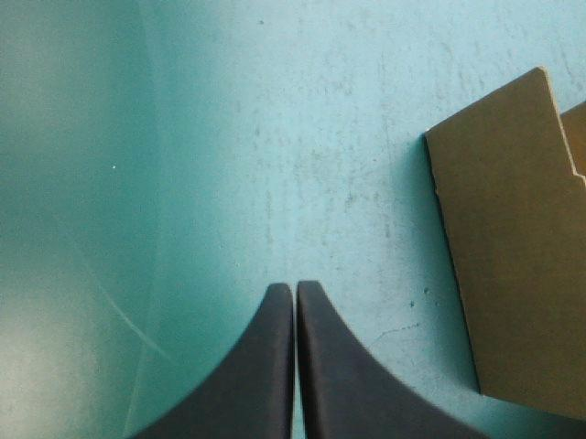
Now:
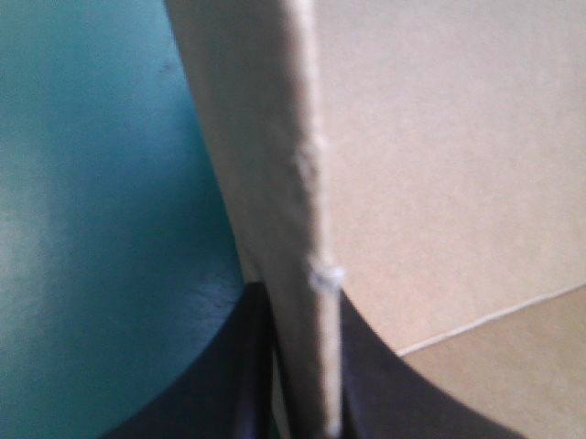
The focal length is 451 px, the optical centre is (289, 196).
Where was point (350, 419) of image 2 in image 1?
on the gripper
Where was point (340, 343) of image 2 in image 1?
moved
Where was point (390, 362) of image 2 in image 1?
on the gripper
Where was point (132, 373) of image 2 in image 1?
out of view
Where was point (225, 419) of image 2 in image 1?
on the gripper
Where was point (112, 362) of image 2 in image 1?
out of view
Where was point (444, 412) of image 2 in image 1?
on the gripper
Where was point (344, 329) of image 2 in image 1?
on the gripper
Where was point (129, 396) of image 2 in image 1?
out of view
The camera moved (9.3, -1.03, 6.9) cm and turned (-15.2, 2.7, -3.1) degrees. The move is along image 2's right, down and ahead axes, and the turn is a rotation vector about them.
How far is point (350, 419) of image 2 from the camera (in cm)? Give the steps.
Same point in image 1: it moves with the camera, so can't triangulate
Estimated depth ≈ 6.5 cm
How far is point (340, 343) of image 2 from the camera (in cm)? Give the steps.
Same point in image 1: it moved, so can't triangulate
Estimated depth ≈ 8.5 cm
